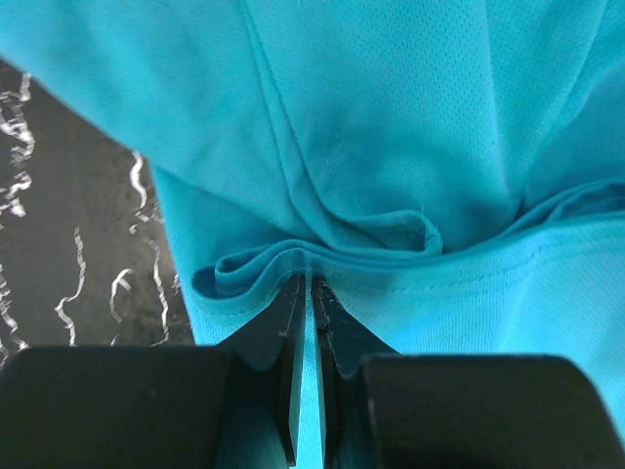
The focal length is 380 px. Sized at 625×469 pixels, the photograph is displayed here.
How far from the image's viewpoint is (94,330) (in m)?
0.172

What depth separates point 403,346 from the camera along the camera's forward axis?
0.149 m

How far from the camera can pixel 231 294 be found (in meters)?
0.148

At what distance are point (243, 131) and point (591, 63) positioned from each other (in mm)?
115

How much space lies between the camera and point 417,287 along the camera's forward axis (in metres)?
0.136

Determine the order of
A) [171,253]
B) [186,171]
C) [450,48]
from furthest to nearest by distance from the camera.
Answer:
1. [171,253]
2. [186,171]
3. [450,48]

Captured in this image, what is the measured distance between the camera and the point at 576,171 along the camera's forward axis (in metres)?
0.136

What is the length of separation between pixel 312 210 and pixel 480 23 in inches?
3.04

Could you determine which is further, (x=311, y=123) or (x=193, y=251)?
(x=193, y=251)

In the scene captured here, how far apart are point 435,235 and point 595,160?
0.064m

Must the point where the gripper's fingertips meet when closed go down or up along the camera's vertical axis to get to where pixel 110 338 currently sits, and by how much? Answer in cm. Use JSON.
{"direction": "down", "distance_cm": 2.7}

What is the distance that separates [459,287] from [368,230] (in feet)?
0.124

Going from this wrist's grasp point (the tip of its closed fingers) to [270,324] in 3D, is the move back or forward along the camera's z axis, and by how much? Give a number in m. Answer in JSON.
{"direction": "back", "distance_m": 0.055}

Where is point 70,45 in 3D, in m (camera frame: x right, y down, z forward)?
(-0.073, -0.058, 0.113)

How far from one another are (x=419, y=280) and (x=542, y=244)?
1.66 inches

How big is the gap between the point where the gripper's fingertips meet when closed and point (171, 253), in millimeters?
59

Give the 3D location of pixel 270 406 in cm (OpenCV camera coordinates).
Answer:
(-0.8, 3.1, 6.9)

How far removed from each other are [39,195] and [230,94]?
88mm

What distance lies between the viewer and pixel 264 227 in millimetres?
144

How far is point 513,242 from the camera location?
12.7 cm

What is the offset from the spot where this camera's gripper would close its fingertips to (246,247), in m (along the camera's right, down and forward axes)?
(-0.024, -0.016, -0.002)

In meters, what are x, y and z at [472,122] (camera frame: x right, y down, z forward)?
(0.050, -0.037, 0.120)

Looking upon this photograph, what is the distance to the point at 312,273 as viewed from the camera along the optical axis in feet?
0.464

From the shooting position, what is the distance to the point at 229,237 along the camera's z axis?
5.77 inches

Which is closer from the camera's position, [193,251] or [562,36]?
[562,36]

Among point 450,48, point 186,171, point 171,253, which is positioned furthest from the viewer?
point 171,253

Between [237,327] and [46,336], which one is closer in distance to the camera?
[237,327]
